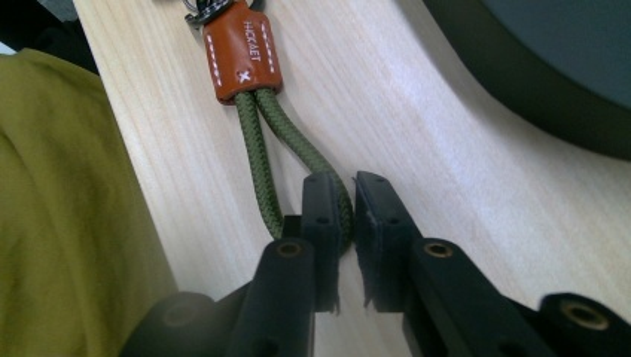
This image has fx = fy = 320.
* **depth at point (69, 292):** 7 inches.
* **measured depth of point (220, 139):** 5 inches.
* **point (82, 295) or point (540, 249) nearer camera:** Point (540, 249).
